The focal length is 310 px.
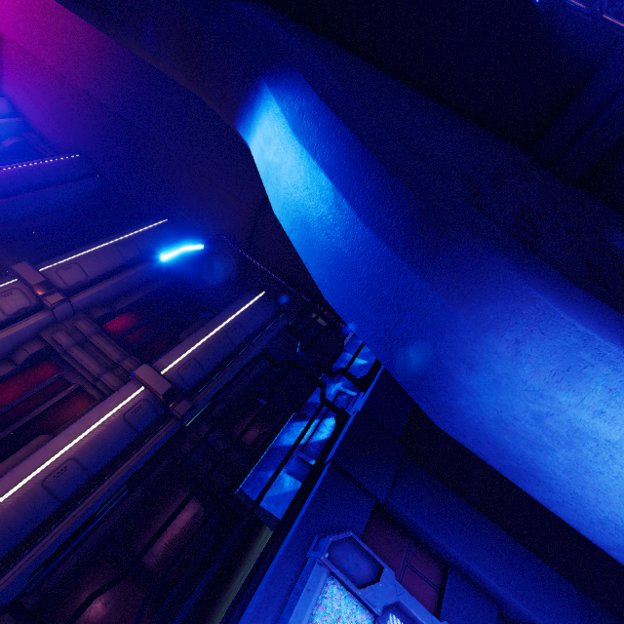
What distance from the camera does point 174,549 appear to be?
23.0 feet

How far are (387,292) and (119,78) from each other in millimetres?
12637

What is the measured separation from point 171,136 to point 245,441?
960 cm

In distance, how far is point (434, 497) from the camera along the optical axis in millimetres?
2959

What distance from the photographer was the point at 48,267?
889 cm

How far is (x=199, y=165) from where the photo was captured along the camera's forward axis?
9.62 m

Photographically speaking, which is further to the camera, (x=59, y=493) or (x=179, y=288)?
(x=179, y=288)

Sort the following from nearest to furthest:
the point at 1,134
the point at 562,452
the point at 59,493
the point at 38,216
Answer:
the point at 562,452
the point at 59,493
the point at 38,216
the point at 1,134

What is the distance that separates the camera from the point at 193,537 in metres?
2.40

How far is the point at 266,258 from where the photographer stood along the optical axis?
10141 mm

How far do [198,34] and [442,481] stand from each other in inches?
280

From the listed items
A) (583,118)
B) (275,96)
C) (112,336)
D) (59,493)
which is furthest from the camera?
(112,336)

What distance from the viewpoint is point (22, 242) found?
34.7 ft

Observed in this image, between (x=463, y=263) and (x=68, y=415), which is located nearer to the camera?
(x=463, y=263)

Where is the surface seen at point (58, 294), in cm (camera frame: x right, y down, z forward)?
(-696, -47, 855)

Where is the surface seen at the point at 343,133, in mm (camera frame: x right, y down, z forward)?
(291, -1643, 2865)

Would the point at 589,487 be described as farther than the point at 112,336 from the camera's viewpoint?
No

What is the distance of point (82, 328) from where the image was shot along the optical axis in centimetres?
882

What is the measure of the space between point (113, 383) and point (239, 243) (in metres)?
5.49

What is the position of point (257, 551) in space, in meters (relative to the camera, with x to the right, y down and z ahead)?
(-0.91, 4.03, 5.26)

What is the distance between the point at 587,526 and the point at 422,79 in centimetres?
820

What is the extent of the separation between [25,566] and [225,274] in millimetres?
8764

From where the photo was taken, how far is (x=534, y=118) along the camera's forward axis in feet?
20.8
